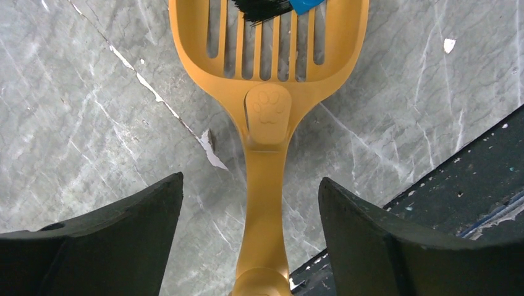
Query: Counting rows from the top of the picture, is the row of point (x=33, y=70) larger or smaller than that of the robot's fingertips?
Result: The row number is smaller for point (x=33, y=70).
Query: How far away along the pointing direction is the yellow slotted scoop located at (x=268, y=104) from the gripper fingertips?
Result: In the pointing direction, the distance still to close between the jaws and the yellow slotted scoop located at (x=268, y=104) is 0.8 cm.
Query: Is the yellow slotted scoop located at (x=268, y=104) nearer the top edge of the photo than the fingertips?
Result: Yes.
